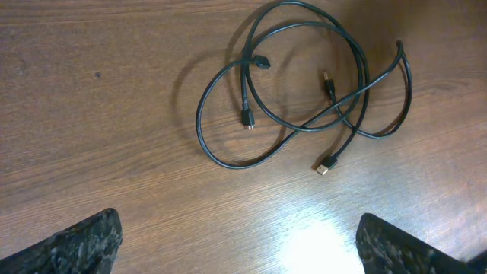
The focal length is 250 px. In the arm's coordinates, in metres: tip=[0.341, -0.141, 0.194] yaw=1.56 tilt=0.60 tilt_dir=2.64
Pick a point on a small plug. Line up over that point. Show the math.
Small plug: pixel (247, 115)
Spot straight below the gripper: (188, 176)
Error right in the image ≈ 0.070 m
Error up in the image ≈ 0.076 m
Image right, in the arm's axes = (cos(yaw), sin(yaw)) = (cos(1.56), sin(1.56)) = (0.011, 1.000)
Image up, in the arm's axes = (-sin(yaw), cos(yaw)) = (-1.000, 0.011)
Move = error right × image right + error up × image up = 0.070 × (0.011, 1.000) + 0.076 × (-1.000, 0.011) = (-0.075, 0.071) m
New position = tip + move = (0.341, -0.141) + (-0.075, 0.071) = (0.266, -0.070) m
Length of the move = √((-0.075)² + 0.071²) = 0.103 m
Already lined up (within 0.02 m)? 0.103 ≥ 0.02, so no
